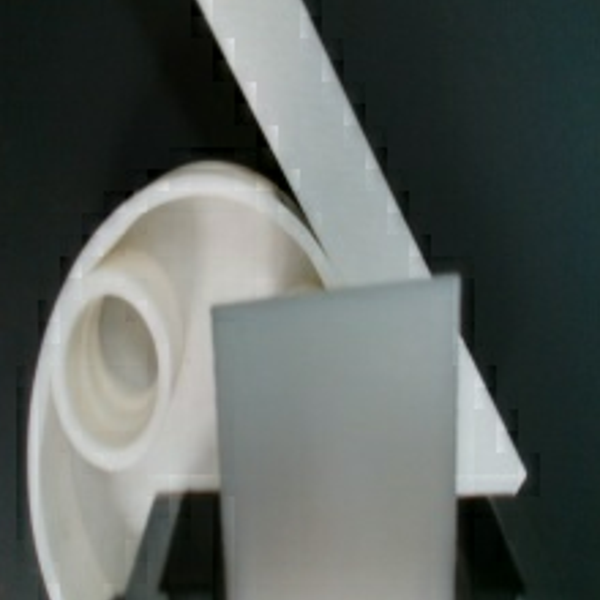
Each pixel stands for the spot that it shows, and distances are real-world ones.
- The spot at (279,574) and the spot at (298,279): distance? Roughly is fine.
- around 7 cm
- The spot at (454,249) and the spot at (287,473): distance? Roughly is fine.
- around 10 cm
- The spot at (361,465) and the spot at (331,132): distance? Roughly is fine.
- around 6 cm
